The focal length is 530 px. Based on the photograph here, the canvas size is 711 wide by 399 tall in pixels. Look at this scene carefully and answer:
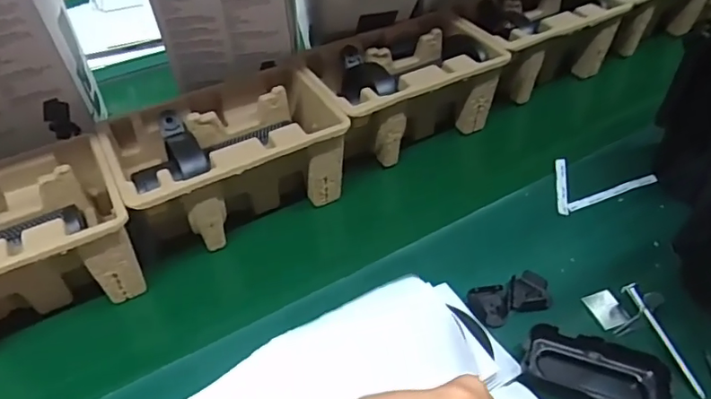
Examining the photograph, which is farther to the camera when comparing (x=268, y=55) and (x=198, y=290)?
(x=268, y=55)

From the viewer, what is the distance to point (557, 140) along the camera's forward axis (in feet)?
2.516

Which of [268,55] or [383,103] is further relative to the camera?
[268,55]

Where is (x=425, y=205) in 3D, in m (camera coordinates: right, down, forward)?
(0.085, 0.008, 0.647)

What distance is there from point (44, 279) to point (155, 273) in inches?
4.03

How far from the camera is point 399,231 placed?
2.097ft

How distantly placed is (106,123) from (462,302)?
39.4cm

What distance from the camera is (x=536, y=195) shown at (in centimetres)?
59.3

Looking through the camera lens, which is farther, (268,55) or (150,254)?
(268,55)

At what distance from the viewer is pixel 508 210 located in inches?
22.08

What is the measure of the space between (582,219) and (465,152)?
190 mm

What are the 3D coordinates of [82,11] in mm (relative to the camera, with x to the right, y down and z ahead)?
(-498, -343, 953)

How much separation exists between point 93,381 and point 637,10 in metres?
0.826

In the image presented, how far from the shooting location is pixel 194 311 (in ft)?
1.835

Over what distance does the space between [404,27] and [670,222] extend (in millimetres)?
386

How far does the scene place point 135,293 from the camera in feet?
1.671

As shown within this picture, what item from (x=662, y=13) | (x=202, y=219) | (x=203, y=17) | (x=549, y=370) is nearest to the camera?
(x=549, y=370)

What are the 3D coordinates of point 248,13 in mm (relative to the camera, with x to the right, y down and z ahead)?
(-124, -215, 606)

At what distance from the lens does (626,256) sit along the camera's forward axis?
533 mm

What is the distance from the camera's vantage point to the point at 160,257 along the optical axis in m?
0.548

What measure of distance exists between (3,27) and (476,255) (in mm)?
528

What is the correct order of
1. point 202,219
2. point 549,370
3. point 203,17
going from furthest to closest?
point 203,17
point 202,219
point 549,370

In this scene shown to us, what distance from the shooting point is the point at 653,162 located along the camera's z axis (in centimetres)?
61.4
